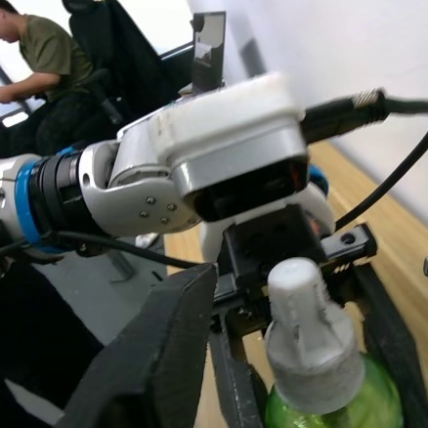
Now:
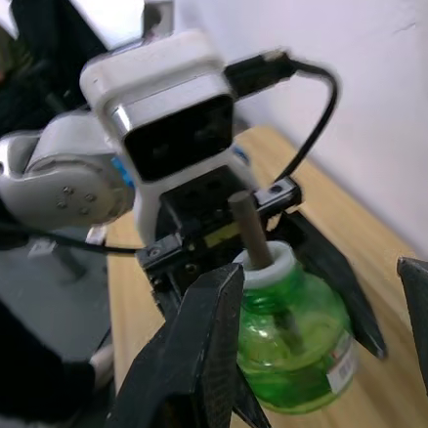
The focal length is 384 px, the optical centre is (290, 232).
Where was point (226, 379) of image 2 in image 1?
on the gripper
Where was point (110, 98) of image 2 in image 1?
moved
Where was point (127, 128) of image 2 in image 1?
moved
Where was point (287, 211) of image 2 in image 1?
moved
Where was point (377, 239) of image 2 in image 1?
out of view
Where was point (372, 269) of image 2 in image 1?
out of view
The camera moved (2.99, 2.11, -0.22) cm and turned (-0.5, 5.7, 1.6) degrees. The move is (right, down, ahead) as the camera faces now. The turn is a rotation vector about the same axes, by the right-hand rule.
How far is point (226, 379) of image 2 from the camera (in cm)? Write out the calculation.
Match in image 1: it moves with the camera, so can't triangulate
Depth by eye ~ 7.5 cm
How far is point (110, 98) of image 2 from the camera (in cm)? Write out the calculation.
Match in image 1: it moved, so can't triangulate
Depth by eye ~ 12.0 cm
